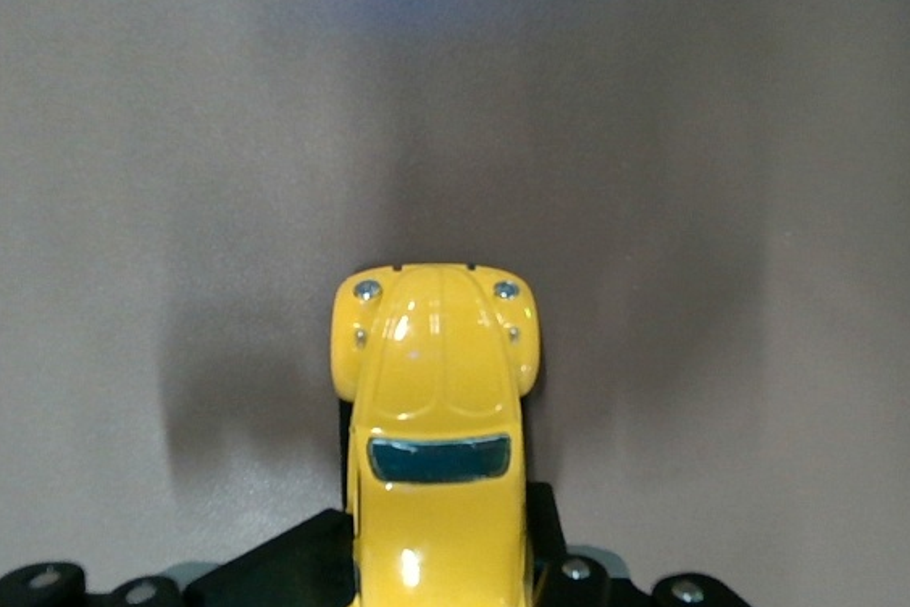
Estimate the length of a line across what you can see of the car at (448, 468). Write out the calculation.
True size: about 4.0 cm
Edge pixels: (344, 468), (525, 468)
Size in pixels = 525 - 344 = 181 px
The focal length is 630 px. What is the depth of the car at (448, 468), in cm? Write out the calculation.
Depth = focal length * true size / size in pixels = 630 * 4.0 / 181 = 13.9 cm
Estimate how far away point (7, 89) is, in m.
0.141
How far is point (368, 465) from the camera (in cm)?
13.2
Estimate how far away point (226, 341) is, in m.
0.155
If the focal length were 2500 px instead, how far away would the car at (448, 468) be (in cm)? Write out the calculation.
Depth = focal length * true size / size in pixels = 2500 * 4.0 / 181 = 55.2 cm
